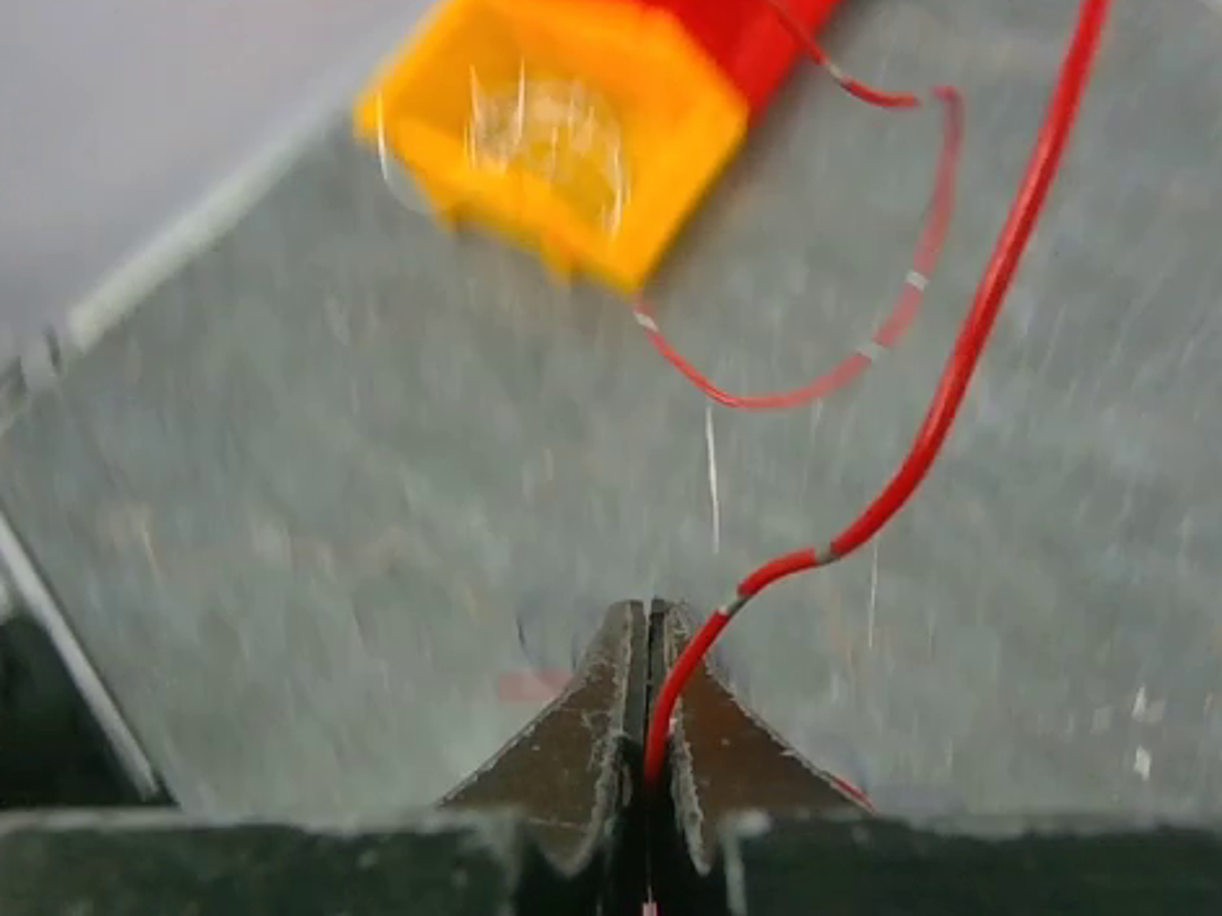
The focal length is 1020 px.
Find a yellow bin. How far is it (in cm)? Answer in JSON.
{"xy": [551, 110], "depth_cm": 60.3}
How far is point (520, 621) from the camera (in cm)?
50.7
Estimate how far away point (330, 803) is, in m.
0.495
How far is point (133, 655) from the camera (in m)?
0.550
